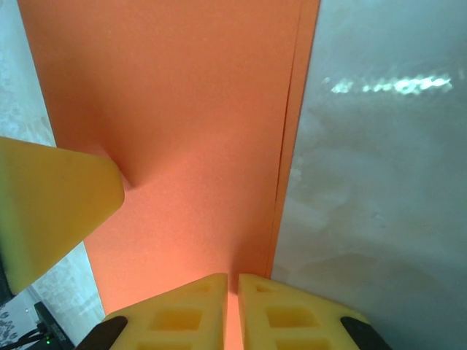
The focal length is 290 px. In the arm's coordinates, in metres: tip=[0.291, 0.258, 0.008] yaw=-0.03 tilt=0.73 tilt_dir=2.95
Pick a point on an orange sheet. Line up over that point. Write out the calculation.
Orange sheet: at (172, 87)
Spot straight below the gripper: (237, 285)
Error right in the image ≈ -0.021 m
Error up in the image ≈ 0.061 m
Image right, in the arm's axes = (cos(yaw), sin(yaw)) = (cos(-0.03), sin(-0.03)) = (1.000, -0.030)
Image up, in the arm's axes = (-sin(yaw), cos(yaw)) = (0.030, 1.000)
Move = error right × image right + error up × image up = -0.021 × (1.000, -0.030) + 0.061 × (0.030, 1.000) = (-0.019, 0.062) m
Goal = tip + move = (0.291, 0.258) + (-0.019, 0.062) = (0.272, 0.320) m
Distance to move = √((-0.019)² + 0.062²) = 0.065 m
Lined up before the move (within 0.02 m)? 0.065 ≥ 0.02, so no
